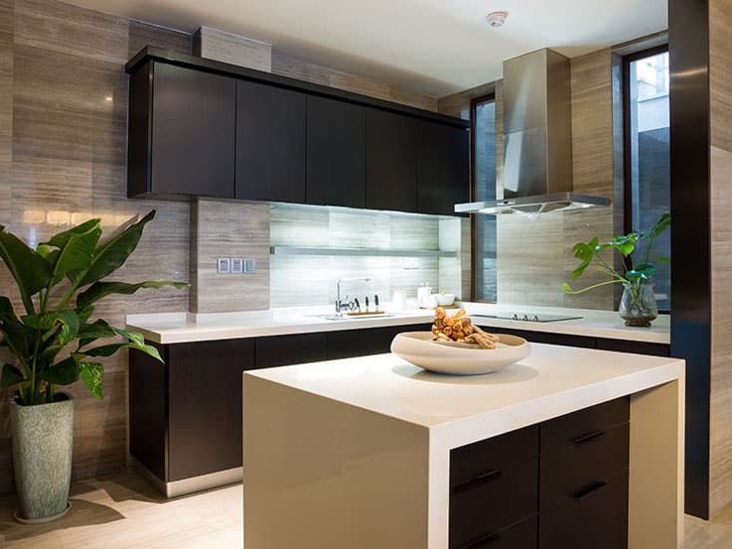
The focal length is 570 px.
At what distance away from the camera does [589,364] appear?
6.65ft

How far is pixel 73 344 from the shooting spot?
3.31m

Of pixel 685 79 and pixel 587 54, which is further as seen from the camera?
pixel 587 54

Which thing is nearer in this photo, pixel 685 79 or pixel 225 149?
pixel 685 79

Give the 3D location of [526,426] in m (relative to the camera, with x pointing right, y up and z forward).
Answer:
(0.43, -0.40, 1.54)

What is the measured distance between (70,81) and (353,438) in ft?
9.83

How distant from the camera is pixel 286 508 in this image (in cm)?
163

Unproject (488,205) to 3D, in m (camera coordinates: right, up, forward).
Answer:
(0.88, 0.50, 4.17)

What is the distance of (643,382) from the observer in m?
1.92

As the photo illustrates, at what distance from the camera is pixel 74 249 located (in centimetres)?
261

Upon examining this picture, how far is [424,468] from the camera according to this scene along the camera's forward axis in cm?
121

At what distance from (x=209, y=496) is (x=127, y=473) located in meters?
0.68

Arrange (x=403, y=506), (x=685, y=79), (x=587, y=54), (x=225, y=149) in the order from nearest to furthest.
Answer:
(x=403, y=506) < (x=685, y=79) < (x=225, y=149) < (x=587, y=54)

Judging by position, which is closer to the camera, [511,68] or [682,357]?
[682,357]

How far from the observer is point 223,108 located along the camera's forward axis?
3483 millimetres

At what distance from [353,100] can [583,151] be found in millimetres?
1706

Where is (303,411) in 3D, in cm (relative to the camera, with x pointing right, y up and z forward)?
(-17, -38, 157)

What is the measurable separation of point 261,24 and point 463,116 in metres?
2.14

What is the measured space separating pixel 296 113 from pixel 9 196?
1776 millimetres

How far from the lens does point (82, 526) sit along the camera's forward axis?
274cm

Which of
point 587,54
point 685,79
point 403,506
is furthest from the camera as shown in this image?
point 587,54

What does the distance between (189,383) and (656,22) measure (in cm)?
357

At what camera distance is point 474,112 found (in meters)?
5.11
